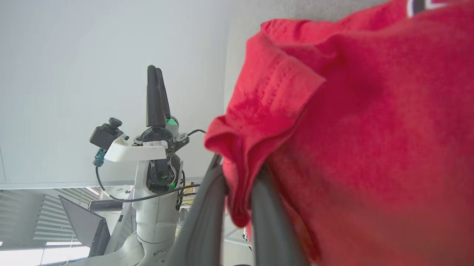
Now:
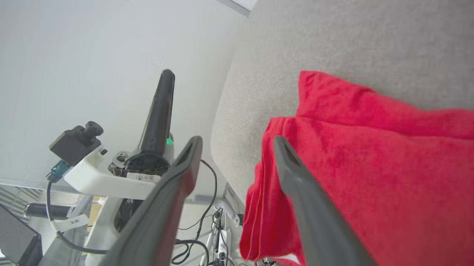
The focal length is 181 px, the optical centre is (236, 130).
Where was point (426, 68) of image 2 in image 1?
out of view
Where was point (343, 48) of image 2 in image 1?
out of view
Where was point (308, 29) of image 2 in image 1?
out of view
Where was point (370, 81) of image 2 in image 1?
[313, 13]
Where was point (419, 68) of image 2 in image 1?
out of view
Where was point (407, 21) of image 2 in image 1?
out of view
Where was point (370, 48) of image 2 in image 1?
out of view
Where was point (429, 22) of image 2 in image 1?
out of view
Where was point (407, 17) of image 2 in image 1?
out of view
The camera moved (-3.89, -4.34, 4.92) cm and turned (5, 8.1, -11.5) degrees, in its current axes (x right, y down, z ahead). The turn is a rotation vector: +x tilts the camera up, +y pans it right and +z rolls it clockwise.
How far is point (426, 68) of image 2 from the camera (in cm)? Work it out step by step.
Match in image 1: out of view, so can't triangulate
Depth by eye: about 11.2 cm
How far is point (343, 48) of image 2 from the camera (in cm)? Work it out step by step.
Match in image 1: out of view, so can't triangulate
Depth by eye: about 17.3 cm
